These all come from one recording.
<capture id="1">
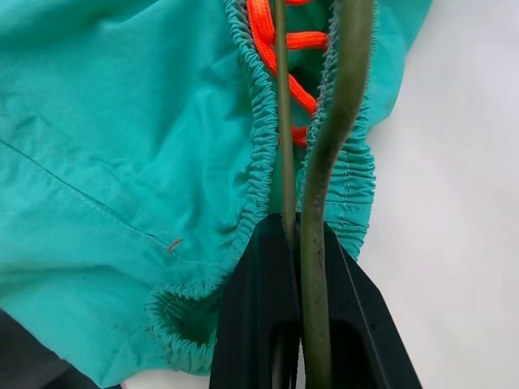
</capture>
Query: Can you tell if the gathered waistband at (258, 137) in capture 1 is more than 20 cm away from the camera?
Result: no
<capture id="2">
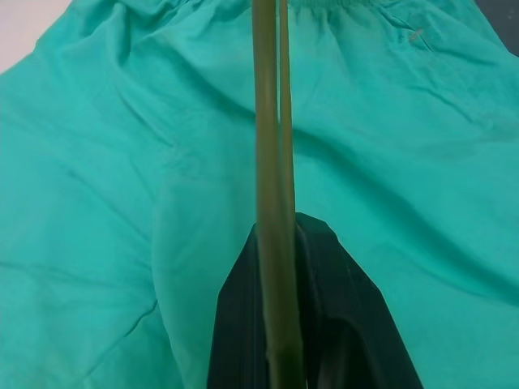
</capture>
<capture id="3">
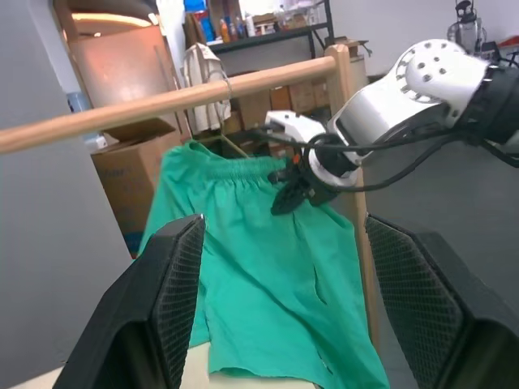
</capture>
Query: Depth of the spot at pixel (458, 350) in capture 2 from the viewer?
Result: 13.7 cm
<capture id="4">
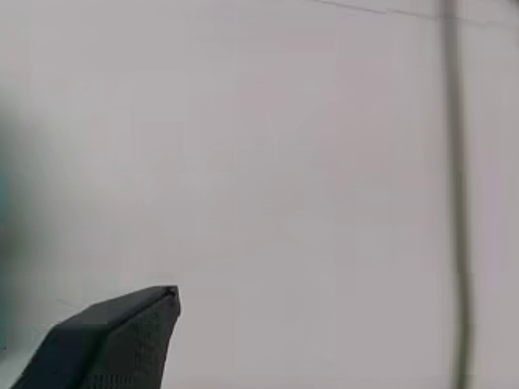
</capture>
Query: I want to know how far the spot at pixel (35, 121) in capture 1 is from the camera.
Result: 13.5 cm
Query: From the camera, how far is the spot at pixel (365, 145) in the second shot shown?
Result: 16.8 cm
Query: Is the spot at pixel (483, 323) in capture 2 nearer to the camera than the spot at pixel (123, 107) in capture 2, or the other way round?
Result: the spot at pixel (483, 323) in capture 2
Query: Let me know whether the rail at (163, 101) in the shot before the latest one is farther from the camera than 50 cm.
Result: no
